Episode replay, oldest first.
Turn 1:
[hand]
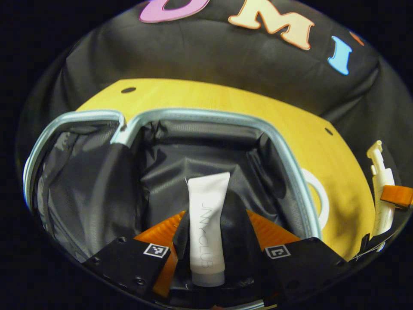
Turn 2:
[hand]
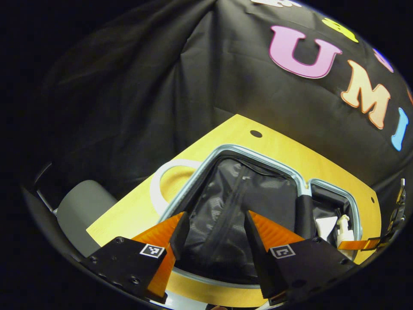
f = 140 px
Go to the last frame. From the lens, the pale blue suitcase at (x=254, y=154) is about 12.2 inches away.
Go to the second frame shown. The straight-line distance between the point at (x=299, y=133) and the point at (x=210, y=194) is 22.7 inches.
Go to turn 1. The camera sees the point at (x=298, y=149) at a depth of 12.1 inches.
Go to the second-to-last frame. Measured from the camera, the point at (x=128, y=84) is 16.4 inches away.
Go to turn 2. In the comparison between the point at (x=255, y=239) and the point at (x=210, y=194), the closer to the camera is the point at (x=255, y=239).
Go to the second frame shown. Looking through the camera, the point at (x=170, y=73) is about 23.1 inches away.
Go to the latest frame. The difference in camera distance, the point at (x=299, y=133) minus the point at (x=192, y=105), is -7.0 inches.
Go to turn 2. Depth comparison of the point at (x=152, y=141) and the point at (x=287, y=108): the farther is the point at (x=152, y=141).
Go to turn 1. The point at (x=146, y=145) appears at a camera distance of 8.4 inches.
